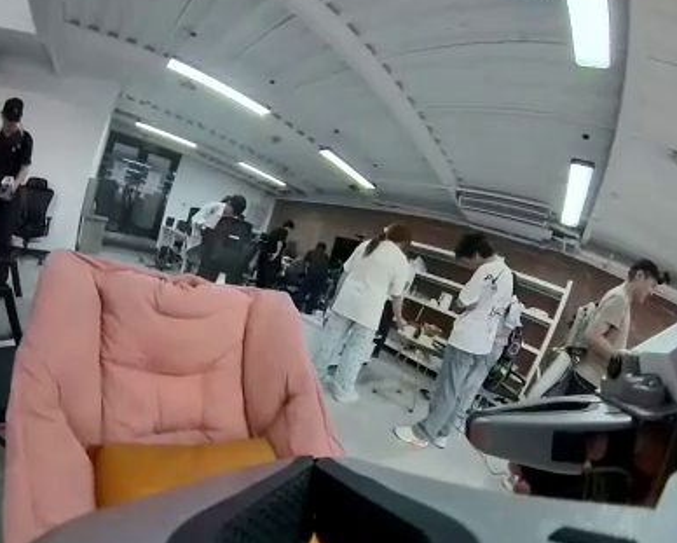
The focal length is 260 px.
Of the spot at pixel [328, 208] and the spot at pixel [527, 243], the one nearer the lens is the spot at pixel [527, 243].
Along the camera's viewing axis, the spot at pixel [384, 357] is 3.94 metres out.
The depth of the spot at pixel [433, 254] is 4.49 metres.
